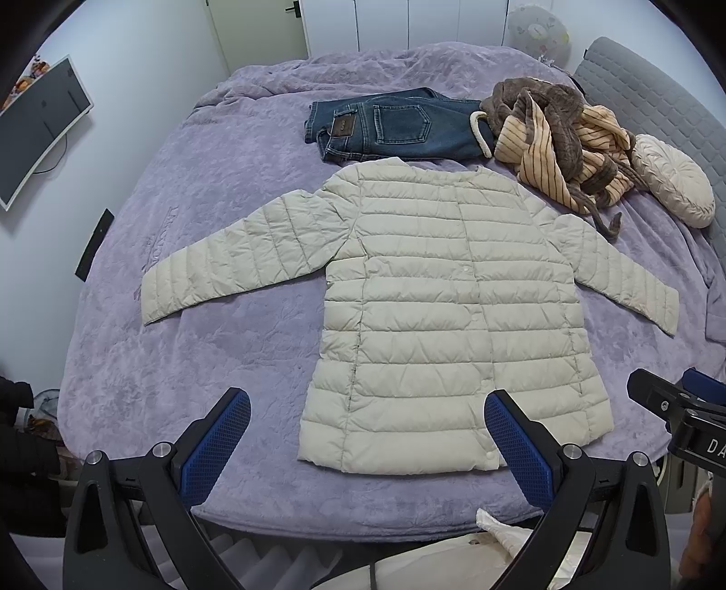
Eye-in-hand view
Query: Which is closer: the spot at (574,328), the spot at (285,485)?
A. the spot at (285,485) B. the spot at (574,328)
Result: A. the spot at (285,485)
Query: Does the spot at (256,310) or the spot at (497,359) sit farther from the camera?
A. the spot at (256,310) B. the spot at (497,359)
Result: A. the spot at (256,310)
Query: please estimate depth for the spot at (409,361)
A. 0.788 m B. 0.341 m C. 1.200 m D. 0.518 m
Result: B. 0.341 m
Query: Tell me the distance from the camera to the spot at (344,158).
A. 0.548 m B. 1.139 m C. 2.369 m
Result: A. 0.548 m
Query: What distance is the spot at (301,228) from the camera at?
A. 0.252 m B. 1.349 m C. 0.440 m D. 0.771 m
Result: C. 0.440 m
